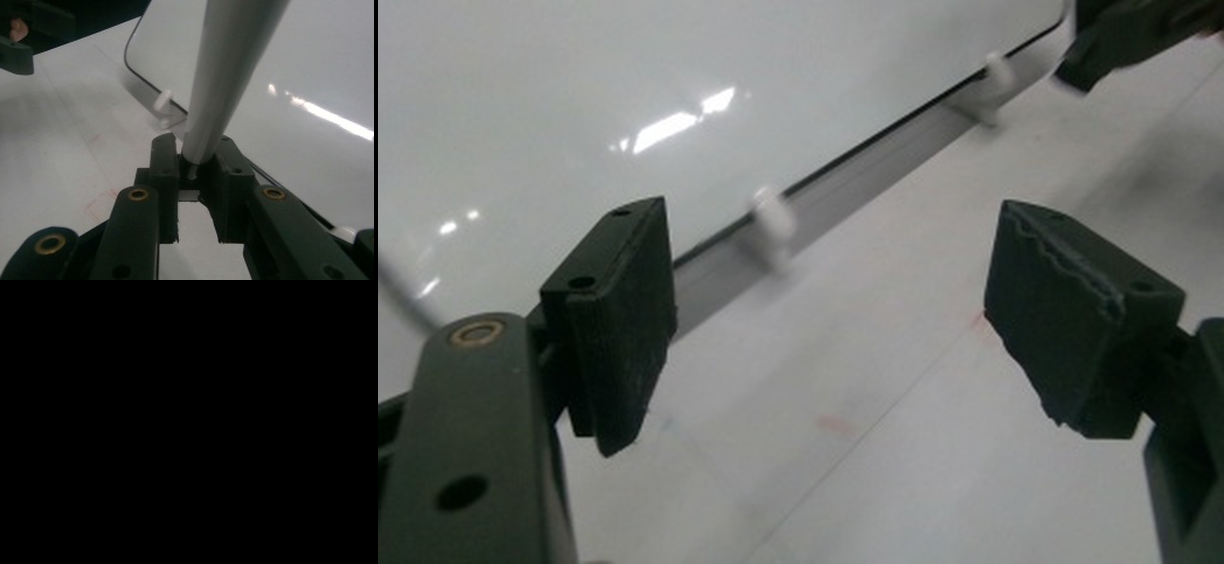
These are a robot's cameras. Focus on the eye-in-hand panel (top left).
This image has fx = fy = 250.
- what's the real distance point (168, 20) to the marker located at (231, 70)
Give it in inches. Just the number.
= 9.5
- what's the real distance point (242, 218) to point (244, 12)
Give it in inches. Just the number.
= 2.3
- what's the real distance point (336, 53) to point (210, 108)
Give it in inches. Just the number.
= 5.2
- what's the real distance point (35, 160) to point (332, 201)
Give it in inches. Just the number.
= 9.8
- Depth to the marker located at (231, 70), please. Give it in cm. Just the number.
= 5.1
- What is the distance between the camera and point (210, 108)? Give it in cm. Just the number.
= 6.2
